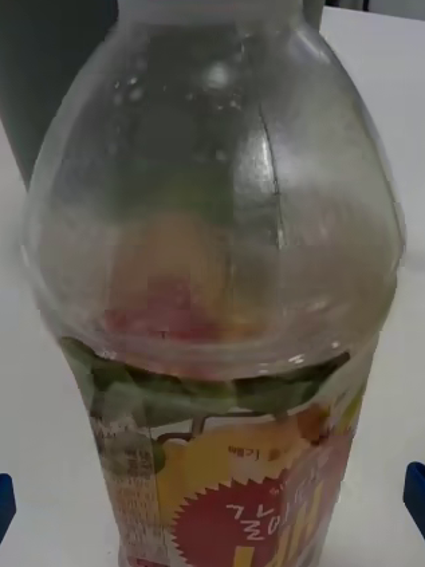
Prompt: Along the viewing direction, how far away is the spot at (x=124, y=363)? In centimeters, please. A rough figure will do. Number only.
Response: 8

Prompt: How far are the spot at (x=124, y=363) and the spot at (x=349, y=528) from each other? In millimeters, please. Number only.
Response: 161

